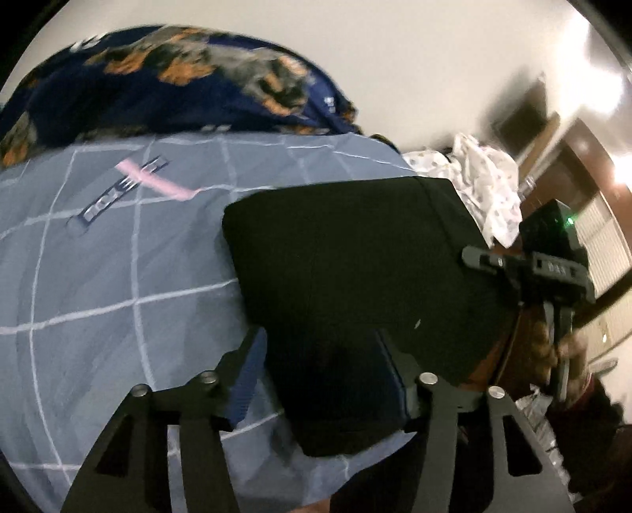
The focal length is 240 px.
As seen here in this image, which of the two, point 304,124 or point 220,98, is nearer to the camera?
point 220,98

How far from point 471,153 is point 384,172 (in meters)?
0.73

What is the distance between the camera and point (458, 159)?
3.063 feet

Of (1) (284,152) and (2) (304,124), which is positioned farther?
(2) (304,124)

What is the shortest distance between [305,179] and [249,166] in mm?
90

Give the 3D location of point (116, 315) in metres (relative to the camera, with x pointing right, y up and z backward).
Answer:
(-0.166, -0.040, -0.149)

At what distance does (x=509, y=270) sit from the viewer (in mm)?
163

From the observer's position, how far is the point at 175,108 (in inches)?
10.09

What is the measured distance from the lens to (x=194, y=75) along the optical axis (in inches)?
9.50

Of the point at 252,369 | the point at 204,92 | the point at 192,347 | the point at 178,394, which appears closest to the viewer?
the point at 178,394

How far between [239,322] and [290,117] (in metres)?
0.38

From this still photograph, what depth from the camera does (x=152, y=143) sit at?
0.26 m

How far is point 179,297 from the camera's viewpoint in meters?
0.19

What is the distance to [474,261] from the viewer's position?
181 millimetres

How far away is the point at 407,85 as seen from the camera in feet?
2.00

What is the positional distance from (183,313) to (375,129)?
85.4cm

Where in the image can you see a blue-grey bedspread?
(99, 284)

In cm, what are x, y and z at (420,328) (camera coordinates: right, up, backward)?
(7.4, -4.4, -15.9)

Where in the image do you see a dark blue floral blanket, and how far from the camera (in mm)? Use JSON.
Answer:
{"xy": [158, 87], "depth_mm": 218}
